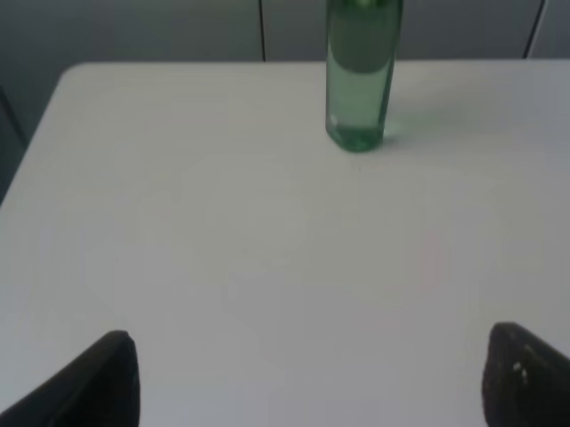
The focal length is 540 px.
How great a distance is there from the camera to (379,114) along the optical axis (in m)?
0.553

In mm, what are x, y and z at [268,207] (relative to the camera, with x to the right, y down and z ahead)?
(-15, -3, 532)

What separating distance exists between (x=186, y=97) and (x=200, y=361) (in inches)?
13.41

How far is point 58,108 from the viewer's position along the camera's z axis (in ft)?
2.079

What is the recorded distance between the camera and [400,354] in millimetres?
428

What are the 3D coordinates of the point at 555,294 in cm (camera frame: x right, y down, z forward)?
(23.1, 7.2, 46.5)

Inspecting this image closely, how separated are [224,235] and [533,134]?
1.182ft

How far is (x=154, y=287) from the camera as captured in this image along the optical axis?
0.471 meters

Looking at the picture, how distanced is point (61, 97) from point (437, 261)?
0.468 metres

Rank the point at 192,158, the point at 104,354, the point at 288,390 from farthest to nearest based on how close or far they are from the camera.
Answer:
the point at 192,158 → the point at 288,390 → the point at 104,354

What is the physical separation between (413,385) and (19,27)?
2.472 ft

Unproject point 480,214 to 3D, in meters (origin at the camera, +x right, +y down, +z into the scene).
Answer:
(0.189, 0.004, 0.525)

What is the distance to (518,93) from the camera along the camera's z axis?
650 mm

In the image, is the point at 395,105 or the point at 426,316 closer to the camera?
the point at 426,316

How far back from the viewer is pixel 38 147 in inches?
23.22

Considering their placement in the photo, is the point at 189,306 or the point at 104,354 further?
the point at 189,306

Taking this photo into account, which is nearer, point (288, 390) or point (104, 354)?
point (104, 354)

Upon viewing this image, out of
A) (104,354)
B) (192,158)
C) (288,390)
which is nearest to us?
(104,354)

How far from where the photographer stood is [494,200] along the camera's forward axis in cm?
53.7

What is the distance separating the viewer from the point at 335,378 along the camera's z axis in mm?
415

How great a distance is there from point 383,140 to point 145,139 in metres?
0.262

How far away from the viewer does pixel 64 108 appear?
0.633 m

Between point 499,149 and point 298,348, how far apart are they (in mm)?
322
